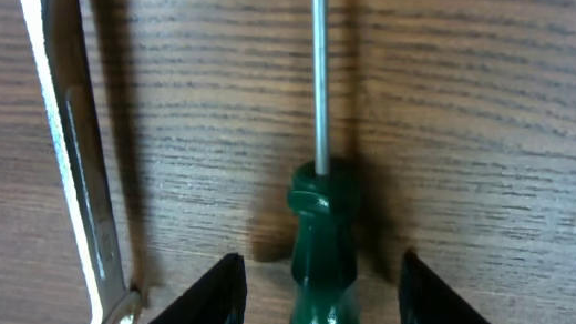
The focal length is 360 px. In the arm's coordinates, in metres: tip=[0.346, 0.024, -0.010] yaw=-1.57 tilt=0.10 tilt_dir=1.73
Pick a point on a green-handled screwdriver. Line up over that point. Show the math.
Green-handled screwdriver: pixel (324, 235)
Spot straight below the gripper: (320, 271)
Error right in the image ≈ 0.002 m
Error up in the image ≈ 0.020 m
Image right, in the arm's axes = (cos(yaw), sin(yaw)) = (cos(-1.57), sin(-1.57)) = (0.001, -1.000)
Image up, in the arm's axes = (-sin(yaw), cos(yaw)) = (1.000, 0.001)
Move = error right · image right + error up · image up = 0.002 · (0.001, -1.000) + 0.020 · (1.000, 0.001) = (0.020, -0.002) m
Goal = tip + move = (0.346, 0.024) + (0.020, -0.002) = (0.366, 0.022) m
Distance to move = √(0.020² + (-0.002)²) = 0.02010 m
Lined up already (within 0.02 m)? 0.02010 ≥ 0.02, so no
